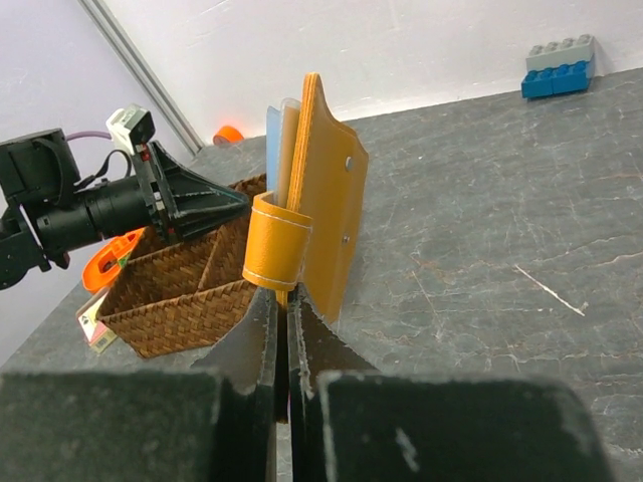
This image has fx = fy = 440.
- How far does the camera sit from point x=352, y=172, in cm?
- Looks like 15.5 centimetres.
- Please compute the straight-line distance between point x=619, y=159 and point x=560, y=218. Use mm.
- approx 85 millimetres
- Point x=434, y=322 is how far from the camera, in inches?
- Close to 14.5 inches.
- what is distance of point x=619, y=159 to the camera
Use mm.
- 411 millimetres or so.
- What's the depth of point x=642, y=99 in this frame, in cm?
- The depth is 45.4 centimetres.
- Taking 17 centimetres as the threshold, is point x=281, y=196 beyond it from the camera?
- nope
